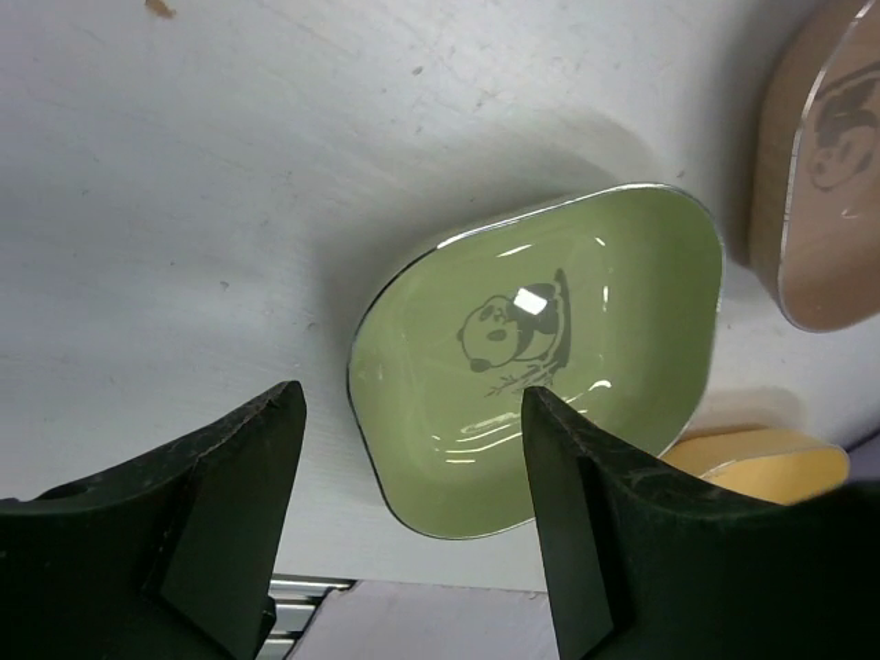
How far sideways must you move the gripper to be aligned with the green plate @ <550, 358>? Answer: Right by 2.3 inches.
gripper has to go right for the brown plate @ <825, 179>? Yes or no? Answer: Yes.
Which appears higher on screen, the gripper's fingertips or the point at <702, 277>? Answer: The point at <702, 277>.
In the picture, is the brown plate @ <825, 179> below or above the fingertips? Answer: Above.
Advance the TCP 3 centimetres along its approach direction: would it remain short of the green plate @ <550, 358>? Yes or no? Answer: Yes.
